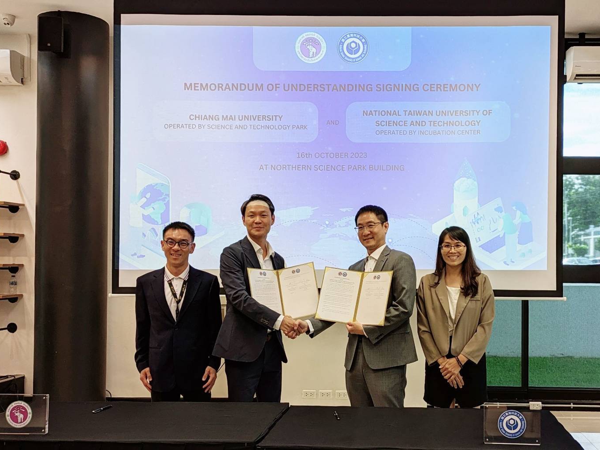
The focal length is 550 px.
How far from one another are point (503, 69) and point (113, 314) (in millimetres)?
3620

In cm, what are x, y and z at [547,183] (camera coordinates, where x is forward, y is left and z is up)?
(383, -171, 29)

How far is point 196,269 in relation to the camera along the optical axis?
10.5ft

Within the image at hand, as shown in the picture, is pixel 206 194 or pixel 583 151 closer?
pixel 206 194

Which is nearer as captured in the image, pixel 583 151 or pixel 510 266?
pixel 510 266

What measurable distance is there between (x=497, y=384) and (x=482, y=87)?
2.53 m

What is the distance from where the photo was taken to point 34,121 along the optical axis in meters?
4.70

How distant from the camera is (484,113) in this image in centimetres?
386

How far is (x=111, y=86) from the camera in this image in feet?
15.2

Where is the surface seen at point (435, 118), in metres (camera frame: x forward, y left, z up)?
(3.88, -0.95, 0.75)

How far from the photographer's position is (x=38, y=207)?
4.34m

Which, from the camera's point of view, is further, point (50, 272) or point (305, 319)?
point (50, 272)

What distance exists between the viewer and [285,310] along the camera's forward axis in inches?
119

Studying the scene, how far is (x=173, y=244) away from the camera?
3050mm

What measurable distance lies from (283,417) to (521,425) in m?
0.77

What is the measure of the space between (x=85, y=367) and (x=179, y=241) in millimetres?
1951

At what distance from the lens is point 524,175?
3845 mm

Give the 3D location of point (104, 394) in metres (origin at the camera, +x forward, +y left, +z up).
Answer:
(4.48, 1.60, -1.38)

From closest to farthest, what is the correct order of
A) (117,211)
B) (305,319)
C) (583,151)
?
(305,319)
(117,211)
(583,151)

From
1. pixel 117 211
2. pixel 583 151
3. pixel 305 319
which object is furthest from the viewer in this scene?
pixel 583 151

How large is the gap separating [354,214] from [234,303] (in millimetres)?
1283

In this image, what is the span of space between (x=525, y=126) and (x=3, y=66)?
4053mm

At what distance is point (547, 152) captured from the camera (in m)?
3.83
